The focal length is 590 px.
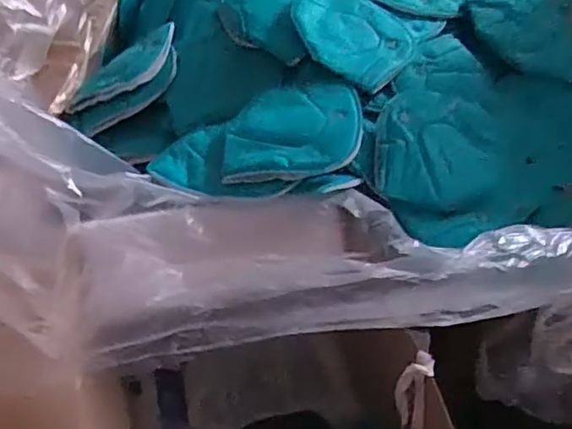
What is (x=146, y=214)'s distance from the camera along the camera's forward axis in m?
0.419

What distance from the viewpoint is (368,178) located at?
0.456 m

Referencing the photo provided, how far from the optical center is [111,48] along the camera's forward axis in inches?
26.32

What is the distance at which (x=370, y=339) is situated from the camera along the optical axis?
506mm

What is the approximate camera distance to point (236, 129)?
47.1cm

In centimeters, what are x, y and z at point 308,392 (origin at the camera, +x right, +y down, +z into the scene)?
(2.0, 15.2, 50.8)

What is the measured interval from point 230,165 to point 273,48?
0.132 meters

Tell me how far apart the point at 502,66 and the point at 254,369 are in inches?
14.01

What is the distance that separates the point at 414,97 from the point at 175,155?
204mm

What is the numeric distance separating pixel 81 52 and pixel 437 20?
36.3 cm

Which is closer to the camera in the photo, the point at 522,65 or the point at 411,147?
the point at 411,147

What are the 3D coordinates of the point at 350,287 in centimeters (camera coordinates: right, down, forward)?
(3.7, 4.2, 34.2)

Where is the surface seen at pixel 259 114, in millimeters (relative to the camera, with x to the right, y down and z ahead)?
(-21, -81, 478)

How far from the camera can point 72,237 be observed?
15.00 inches

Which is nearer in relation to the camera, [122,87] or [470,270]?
[470,270]

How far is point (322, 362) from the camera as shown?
51.3 cm

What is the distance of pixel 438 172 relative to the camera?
0.466 metres

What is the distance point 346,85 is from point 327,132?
0.208 ft

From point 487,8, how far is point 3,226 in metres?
0.479

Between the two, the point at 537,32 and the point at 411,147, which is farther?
the point at 537,32

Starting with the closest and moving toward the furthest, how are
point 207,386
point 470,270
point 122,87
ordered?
point 470,270, point 207,386, point 122,87

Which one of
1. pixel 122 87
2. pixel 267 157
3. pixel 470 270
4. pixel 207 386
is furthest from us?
pixel 122 87

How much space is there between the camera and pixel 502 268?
37.0cm
